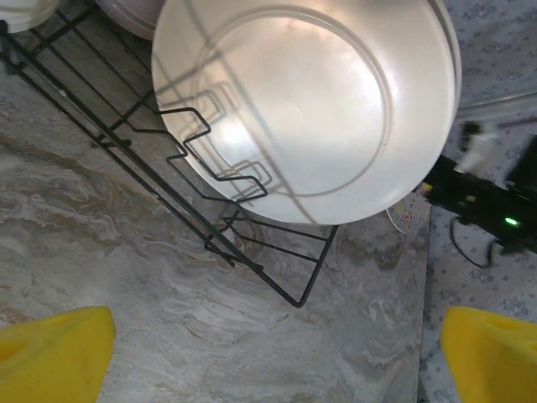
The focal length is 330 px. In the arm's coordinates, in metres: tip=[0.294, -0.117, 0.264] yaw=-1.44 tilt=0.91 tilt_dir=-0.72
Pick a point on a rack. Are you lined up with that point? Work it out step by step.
Rack: at (82, 90)
Going straight down, the gripper lands at: (69, 265)
Gap right in the picture ≈ 0.001 m
Gap up in the picture ≈ 0.152 m
Picture right, in the arm's axes = (cos(yaw), sin(yaw)) = (cos(-1.44), sin(-1.44)) = (0.130, -0.991)
Picture up, in the arm's axes = (-sin(yaw), cos(yaw)) = (0.991, 0.130)
Move = gap right · picture right + gap up · picture up = 0.001 · (0.130, -0.991) + 0.152 · (0.991, 0.130) = (0.151, 0.019) m
Target = tip + move = (0.294, -0.117) + (0.151, 0.019) = (0.445, -0.098) m
Length of the move = √(0.151² + 0.019²) = 0.152 m
Lined up (within 0.02 m)? 0.152 ≥ 0.02, so no
